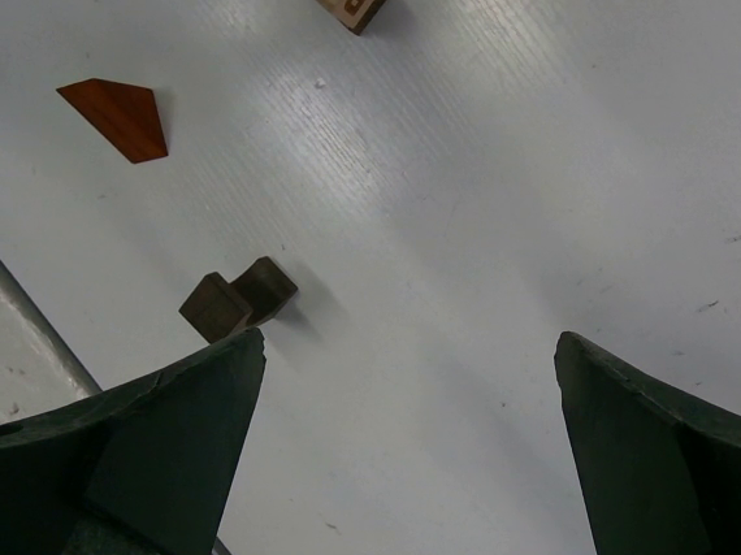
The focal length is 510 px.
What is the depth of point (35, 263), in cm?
37.0
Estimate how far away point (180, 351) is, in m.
0.353
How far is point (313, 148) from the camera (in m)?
0.297
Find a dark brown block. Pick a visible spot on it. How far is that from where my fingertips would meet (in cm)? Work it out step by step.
Where the fingertips would meet: at (408, 341), depth ≈ 14.9 cm
Dark brown block: at (120, 111), depth ≈ 29.5 cm
Forward = object depth - fingertip depth = 29.5 - 14.9 = 14.6 cm
Right of the fingertips ≈ -17.4 cm
Down from the fingertips ≈ -11.6 cm
Distance = sqrt(forward^2 + right^2 + down^2) = sqrt(14.6^2 + (-17.4)^2 + (-11.6)^2) = 25.5 cm
